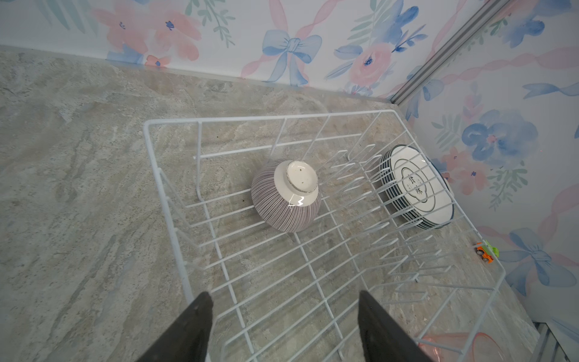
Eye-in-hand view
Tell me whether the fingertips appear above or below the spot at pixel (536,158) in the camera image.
Below.

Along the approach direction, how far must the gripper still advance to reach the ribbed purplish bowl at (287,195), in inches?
6.8in.

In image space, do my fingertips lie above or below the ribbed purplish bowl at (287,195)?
Below.

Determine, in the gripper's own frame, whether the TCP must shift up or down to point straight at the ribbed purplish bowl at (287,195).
Down.

